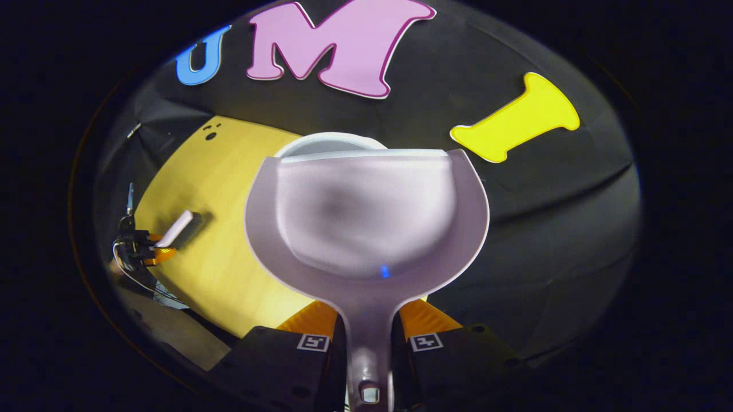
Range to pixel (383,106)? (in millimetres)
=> 350 mm
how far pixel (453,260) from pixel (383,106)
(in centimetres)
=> 38.1 cm
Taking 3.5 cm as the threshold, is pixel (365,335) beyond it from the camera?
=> yes
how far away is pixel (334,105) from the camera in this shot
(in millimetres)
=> 387 mm
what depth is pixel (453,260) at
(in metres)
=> 0.132 m
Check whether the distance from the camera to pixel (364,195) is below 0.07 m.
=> no
